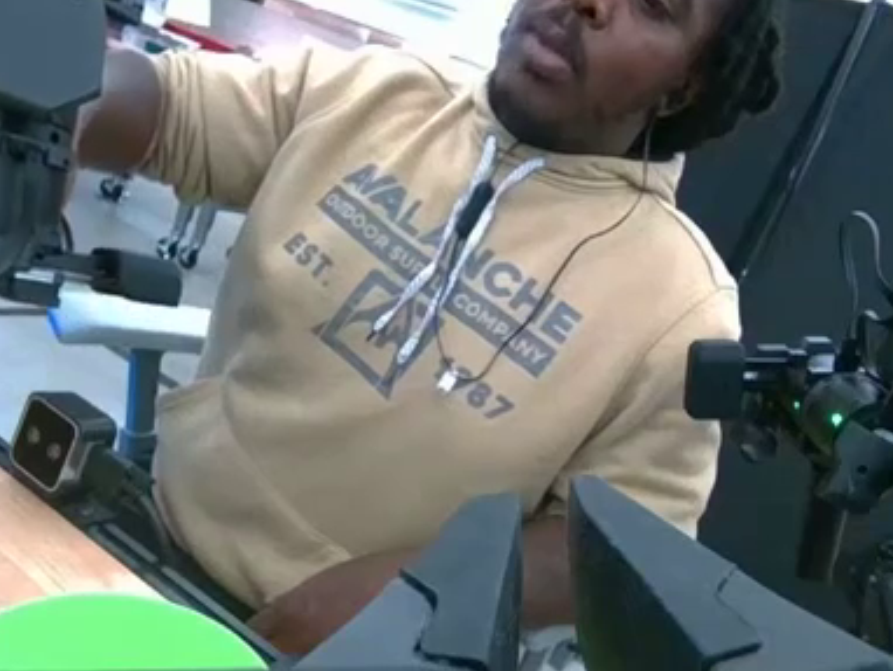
### TCP to the small round bowl at 87,632, side/vertical/depth components? Answer in a sentence.
In the end effector's own frame, reaching the small round bowl at 87,632 takes a move of 6.5 inches left, 5.9 inches down and 6.1 inches forward.

### Determine if the end effector, advanced 6 inches along its pointing direction, would still be short of the tan hoodie. Write 1 for yes and 0 for no.
1

### How far is the tan hoodie laterally from where the fingertips are? Answer in a sentence.
Taken left-right from the claw, the tan hoodie is located 2.9 inches left.

